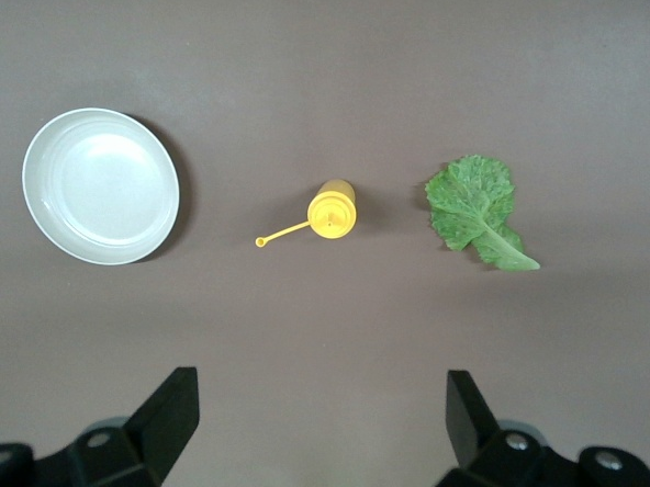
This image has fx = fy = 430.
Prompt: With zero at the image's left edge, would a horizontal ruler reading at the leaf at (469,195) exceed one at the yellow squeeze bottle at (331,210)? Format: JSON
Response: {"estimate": "yes"}

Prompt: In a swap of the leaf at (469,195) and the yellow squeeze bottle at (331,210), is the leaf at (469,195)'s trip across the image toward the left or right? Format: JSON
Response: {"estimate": "left"}

